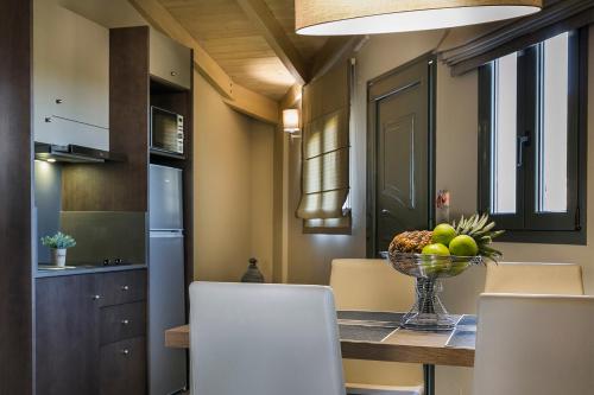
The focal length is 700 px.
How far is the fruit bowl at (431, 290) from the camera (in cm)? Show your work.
Edge pixels: (386, 259), (482, 259)
Real size ≈ 29.3 cm
Size in the image = 482 − 386 = 96 px
Depth = focal length × real size / size in the image = 700 × 29.3 / 96 = 213.6 cm
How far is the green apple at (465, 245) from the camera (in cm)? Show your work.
Edge pixels: (448, 246), (477, 246)
Real size ≈ 8.6 cm
Size in the image = 477 − 448 = 29 px
Depth = focal length × real size / size in the image = 700 × 8.6 / 29 = 207.6 cm
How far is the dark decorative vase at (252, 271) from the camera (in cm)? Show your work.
Edge pixels: (252, 257), (252, 282)
Real size ≈ 26.2 cm
Size in the image = 282 − 257 = 25 px
Depth = focal length × real size / size in the image = 700 × 26.2 / 25 = 733.6 cm
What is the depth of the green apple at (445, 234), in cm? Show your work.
Edge pixels: (431, 234), (456, 234)
Real size ≈ 7.5 cm
Size in the image = 456 − 431 = 25 px
Depth = focal length × real size / size in the image = 700 × 7.5 / 25 = 210.0 cm
